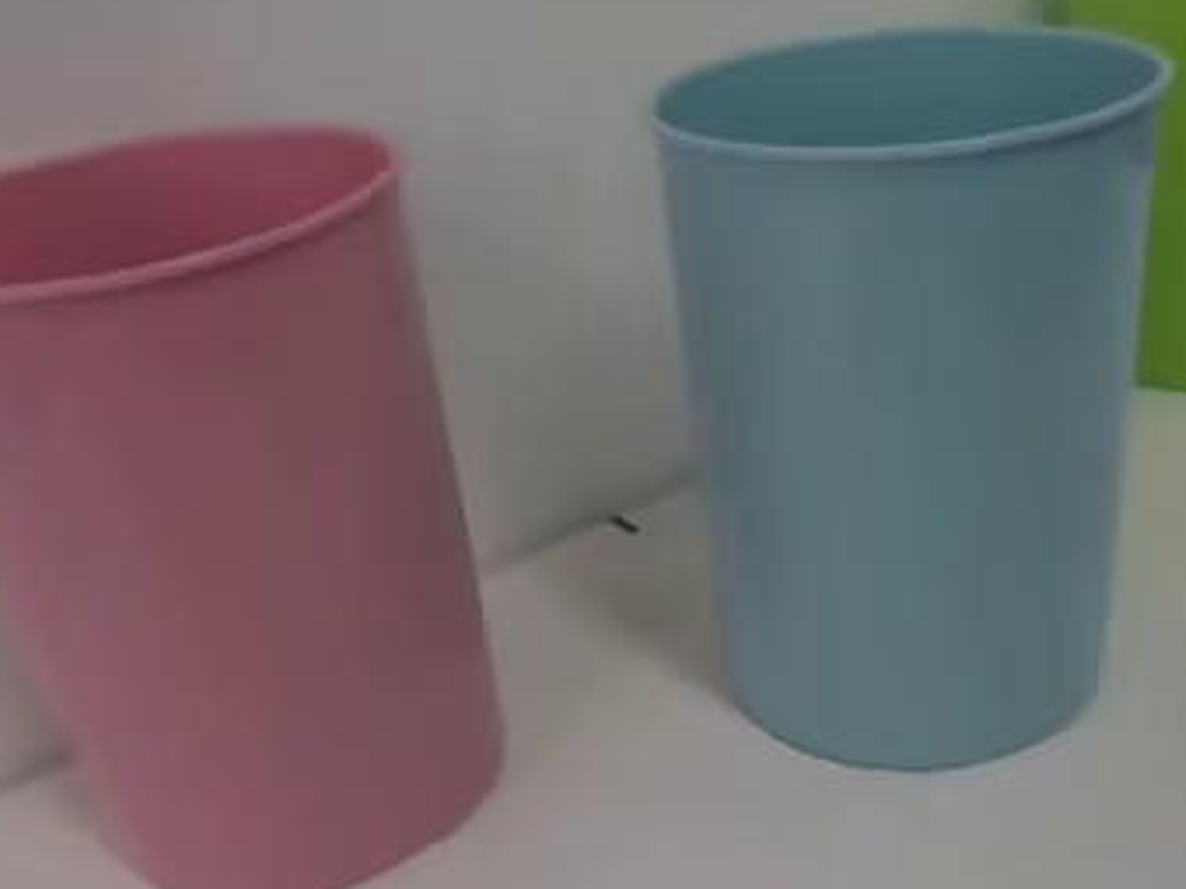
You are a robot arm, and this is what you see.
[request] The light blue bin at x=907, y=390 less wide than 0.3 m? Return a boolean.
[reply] true
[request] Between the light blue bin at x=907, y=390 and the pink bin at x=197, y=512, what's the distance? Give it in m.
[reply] 0.213 m
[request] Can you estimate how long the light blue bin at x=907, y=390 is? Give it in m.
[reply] 0.268 m
